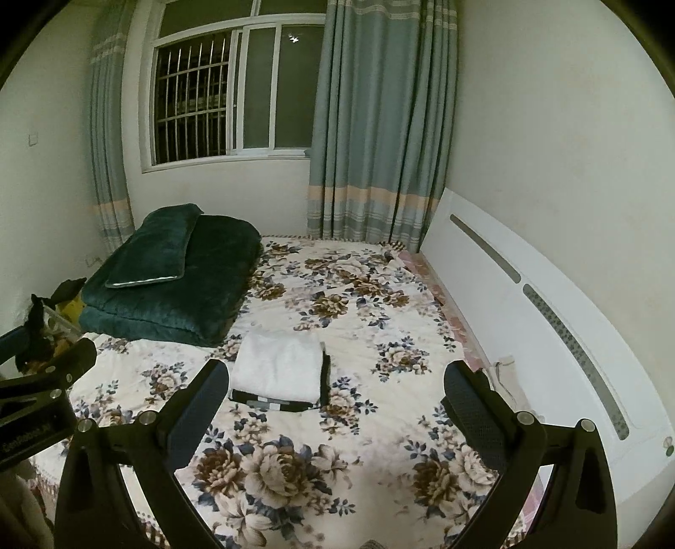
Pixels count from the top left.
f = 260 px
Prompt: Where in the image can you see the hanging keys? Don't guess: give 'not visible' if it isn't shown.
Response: not visible

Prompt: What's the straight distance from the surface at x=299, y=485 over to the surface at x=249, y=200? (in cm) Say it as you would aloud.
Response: one hundred sixty-nine centimetres

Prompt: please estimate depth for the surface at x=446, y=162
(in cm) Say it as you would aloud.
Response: one hundred forty-seven centimetres

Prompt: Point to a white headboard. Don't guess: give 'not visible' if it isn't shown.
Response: x=527, y=304

